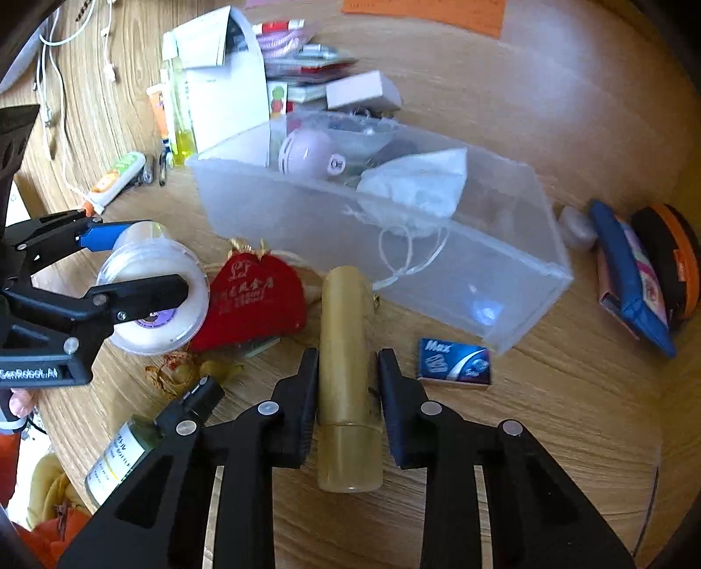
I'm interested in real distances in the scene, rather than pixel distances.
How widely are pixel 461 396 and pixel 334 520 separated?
3.85 inches

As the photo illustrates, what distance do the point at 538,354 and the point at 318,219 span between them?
0.18m

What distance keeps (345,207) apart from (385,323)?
7.7 cm

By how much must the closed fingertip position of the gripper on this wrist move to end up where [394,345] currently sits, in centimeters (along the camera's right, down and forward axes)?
(2.8, -0.4, 3.1)

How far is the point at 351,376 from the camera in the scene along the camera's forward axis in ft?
0.33

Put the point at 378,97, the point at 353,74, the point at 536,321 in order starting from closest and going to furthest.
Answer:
1. the point at 536,321
2. the point at 378,97
3. the point at 353,74

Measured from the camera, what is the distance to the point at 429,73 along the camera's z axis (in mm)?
246

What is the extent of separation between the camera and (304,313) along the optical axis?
140 mm

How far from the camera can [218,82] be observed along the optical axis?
23.9cm

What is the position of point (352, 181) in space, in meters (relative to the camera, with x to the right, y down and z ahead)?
(0.006, -0.120, 0.279)

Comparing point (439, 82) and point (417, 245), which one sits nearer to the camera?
point (417, 245)

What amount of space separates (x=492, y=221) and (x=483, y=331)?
0.14 meters

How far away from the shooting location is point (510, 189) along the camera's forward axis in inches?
8.50

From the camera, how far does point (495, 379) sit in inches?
5.75

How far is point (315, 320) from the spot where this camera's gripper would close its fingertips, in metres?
0.05

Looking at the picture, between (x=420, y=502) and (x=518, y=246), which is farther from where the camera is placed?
(x=518, y=246)

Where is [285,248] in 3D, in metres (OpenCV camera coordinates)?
(-0.043, -0.030, 0.187)

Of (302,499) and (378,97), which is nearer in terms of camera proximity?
(302,499)

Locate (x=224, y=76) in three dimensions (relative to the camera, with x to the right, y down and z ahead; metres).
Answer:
(-0.151, -0.267, 0.229)

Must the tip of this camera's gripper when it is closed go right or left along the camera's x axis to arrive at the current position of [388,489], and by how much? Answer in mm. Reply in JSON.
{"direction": "right", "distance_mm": 20}

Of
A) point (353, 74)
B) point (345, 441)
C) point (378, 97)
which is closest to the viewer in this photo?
point (345, 441)

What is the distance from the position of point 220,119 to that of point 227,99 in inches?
1.36

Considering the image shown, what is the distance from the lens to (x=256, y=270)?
14.8 centimetres

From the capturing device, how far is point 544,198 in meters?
0.15

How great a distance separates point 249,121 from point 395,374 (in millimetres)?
327

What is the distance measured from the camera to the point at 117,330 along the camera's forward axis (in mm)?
99

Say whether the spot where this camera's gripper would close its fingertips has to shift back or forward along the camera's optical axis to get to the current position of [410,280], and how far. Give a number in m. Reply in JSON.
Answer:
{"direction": "forward", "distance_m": 0.027}
